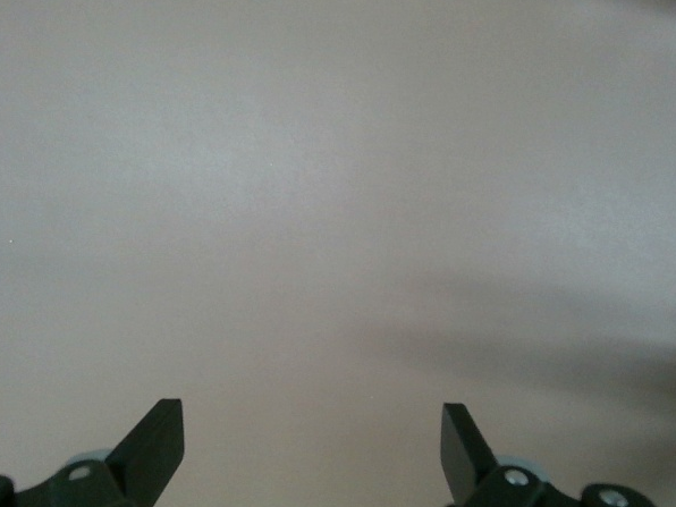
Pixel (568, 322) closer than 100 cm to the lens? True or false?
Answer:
True.
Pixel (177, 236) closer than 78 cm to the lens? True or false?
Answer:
True.
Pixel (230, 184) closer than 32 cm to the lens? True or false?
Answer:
False.
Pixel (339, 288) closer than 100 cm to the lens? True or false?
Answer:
True.
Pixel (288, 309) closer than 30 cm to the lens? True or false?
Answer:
False.
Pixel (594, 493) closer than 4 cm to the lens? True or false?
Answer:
False.
